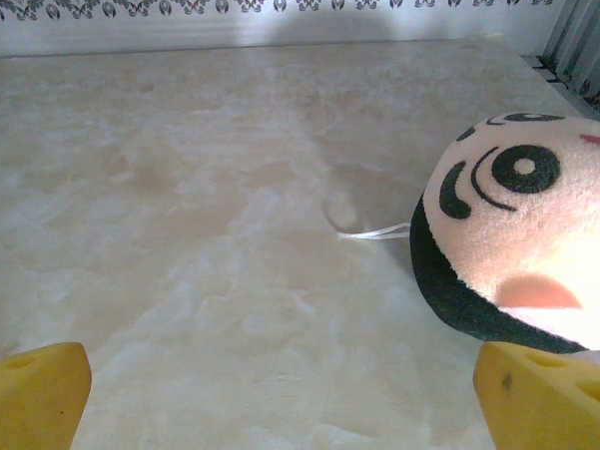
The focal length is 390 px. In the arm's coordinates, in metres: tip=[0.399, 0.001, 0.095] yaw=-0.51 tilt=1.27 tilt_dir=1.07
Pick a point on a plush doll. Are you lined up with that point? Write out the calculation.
Plush doll: pixel (510, 235)
Spot straight below the gripper: below the picture
Error right in the picture ~ 0.075 m
Error up in the picture ~ 0.044 m
Picture right, in the arm's axes = (cos(yaw), sin(yaw)) = (cos(-0.51), sin(-0.51)) = (0.873, -0.488)
Picture up, in the arm's axes = (-sin(yaw), cos(yaw)) = (0.488, 0.873)
Move = error right * picture right + error up * picture up = 0.075 * (0.873, -0.488) + 0.044 * (0.488, 0.873) = (0.087, 0.002) m
Target = tip + move = (0.399, 0.001) + (0.087, 0.002) = (0.486, 0.003) m
Distance to move = sqrt(0.087**2 + 0.002**2) = 0.087 m
Lined up (within 0.02 m)? 0.087 >= 0.02, so no
